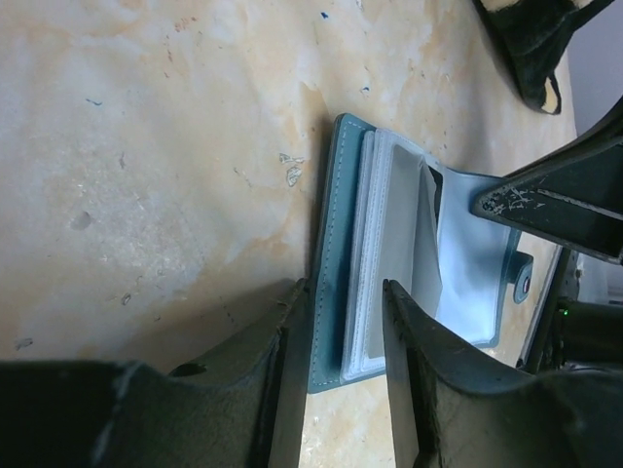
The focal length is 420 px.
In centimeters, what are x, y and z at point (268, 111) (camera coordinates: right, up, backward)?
(-1.4, 4.0, -14.0)

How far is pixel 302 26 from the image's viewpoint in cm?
15.0

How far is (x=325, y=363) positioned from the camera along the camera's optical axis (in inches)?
6.19

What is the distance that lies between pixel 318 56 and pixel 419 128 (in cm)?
7.8

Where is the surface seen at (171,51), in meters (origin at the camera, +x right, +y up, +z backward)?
(-0.037, 0.049, -0.115)

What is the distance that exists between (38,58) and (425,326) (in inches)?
4.09

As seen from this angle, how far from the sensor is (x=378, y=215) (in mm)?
162

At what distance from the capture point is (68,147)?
98 millimetres

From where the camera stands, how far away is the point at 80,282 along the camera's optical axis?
10.1cm

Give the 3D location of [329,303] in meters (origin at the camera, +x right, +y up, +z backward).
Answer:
(0.007, -0.026, -0.157)

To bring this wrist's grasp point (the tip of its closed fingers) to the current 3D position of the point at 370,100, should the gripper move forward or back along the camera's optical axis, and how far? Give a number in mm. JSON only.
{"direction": "forward", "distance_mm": 32}

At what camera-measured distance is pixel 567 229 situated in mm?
220

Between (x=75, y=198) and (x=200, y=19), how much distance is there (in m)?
0.061

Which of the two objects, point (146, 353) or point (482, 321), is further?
point (482, 321)

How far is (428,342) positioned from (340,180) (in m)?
0.083

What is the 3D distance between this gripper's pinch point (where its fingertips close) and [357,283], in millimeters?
12

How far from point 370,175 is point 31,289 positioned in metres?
0.111

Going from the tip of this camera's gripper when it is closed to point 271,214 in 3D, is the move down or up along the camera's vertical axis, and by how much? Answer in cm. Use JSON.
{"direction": "up", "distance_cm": 2.6}

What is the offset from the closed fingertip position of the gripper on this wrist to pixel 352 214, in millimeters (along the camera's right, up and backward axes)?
(4, 27, -12)

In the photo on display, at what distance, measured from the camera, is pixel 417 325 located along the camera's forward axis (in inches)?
3.79

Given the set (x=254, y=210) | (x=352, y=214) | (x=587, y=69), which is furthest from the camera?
(x=587, y=69)

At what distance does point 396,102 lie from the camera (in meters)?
0.197

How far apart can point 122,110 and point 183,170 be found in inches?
0.83

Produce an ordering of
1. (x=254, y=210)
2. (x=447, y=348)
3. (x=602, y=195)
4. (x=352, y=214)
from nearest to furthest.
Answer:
(x=447, y=348)
(x=254, y=210)
(x=352, y=214)
(x=602, y=195)

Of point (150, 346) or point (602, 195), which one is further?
point (602, 195)

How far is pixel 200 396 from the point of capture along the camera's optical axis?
44 mm

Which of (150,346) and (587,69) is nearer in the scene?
(150,346)
